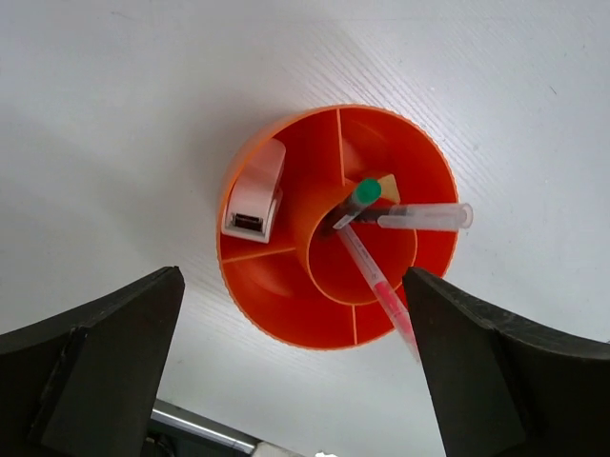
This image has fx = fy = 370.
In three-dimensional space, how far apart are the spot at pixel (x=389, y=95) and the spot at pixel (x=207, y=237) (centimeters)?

18.1

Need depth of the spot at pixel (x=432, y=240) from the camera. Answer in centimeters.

24.3

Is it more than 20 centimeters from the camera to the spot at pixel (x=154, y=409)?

Yes.

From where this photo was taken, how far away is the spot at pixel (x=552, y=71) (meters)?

0.323

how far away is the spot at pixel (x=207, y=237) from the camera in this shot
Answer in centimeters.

28.9

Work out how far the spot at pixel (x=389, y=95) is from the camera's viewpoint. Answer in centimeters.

29.3

